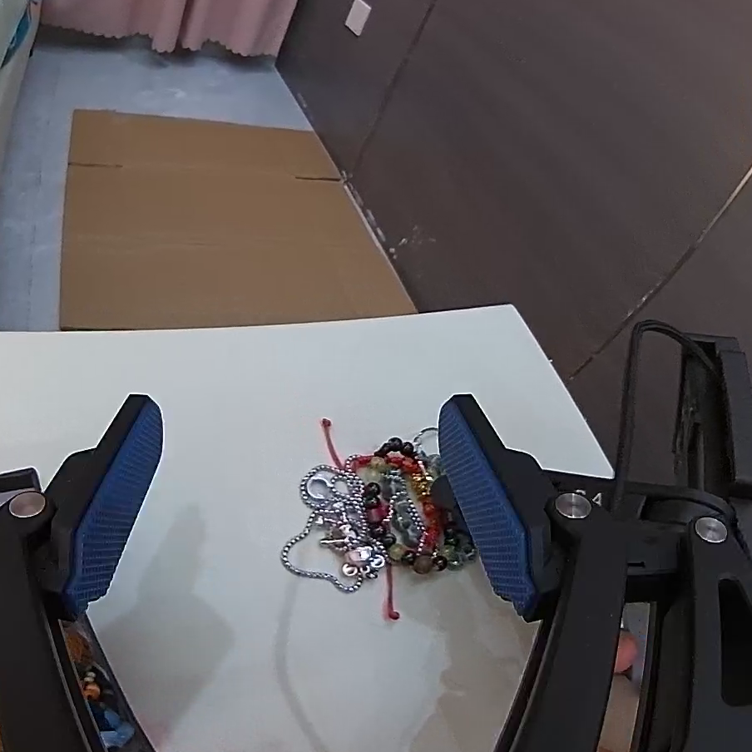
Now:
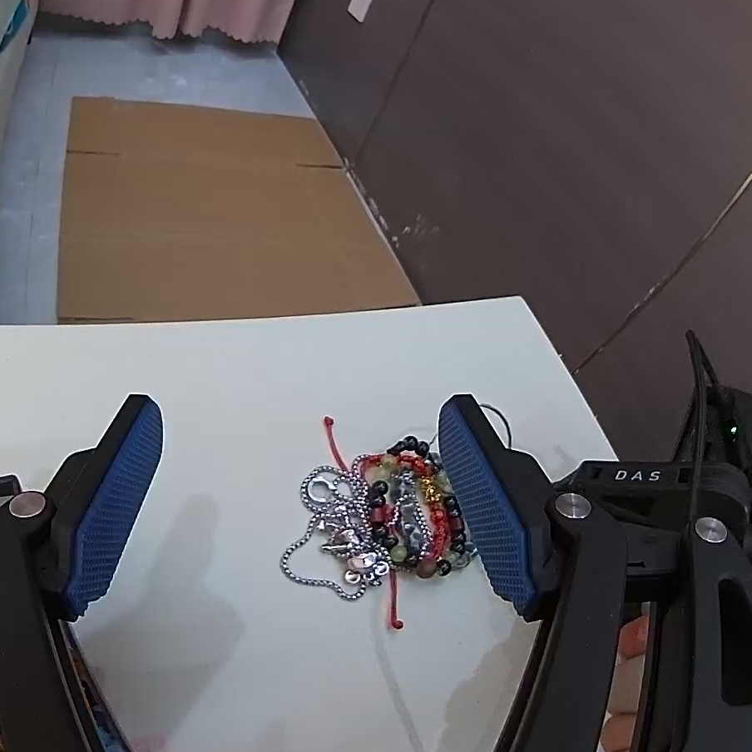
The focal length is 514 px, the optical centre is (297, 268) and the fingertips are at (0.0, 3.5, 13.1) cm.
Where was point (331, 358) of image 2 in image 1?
[326, 363]
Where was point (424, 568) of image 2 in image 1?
[421, 564]
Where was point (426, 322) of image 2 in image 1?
[420, 328]
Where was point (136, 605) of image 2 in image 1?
[133, 607]
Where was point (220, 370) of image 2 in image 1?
[217, 374]
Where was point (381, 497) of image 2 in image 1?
[375, 498]
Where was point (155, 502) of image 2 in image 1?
[154, 502]
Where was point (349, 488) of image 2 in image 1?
[346, 486]
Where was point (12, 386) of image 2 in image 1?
[22, 386]
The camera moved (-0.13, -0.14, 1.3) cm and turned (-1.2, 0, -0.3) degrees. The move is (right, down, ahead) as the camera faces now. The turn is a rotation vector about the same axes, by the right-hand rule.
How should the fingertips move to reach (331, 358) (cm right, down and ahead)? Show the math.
Same point in image 1: (326, 363)
Lens distortion: small
With the camera's turn undone = (326, 363) rotated by (1.2, 0, 0.3) degrees = (325, 352)
Disparity in x = 325 − 331 = -6 px, too small to triangulate
Depth by eye ≈ 28.5 cm
Right of the camera = (x − centre x) × depth ÷ focal length = (331 − 297) × 28.5 ÷ 514 = 1.9 cm
Down from the camera = (y − centre y) × depth ÷ focal length = (358 − 268) × 28.5 ÷ 514 = 5.0 cm
Offset = (right, down, depth) − fingertips = (1.9, 5.0, 28.5) − (0.0, 3.5, 13.1) = (1.9, 1.5, 15.4) cm
Is that point where the fingertips would close? no
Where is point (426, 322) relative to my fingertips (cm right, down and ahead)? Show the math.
Same point in image 1: (420, 328)
Lens distortion: small
With the camera's turn undone = (420, 328) rotated by (1.2, 0, 0.3) degrees = (419, 318)
Disparity in x = 419 − 426 = -7 px, too small to triangulate
Depth by eye ≈ 32.8 cm
Right of the camera ≈ 8.4 cm
Down from the camera ≈ 3.5 cm
Offset = (right, down, depth) − fingertips = (8.4, 3.5, 32.8) − (0.0, 3.5, 13.1) = (8.4, 0.0, 19.7) cm
Is that point where the fingertips would close? no
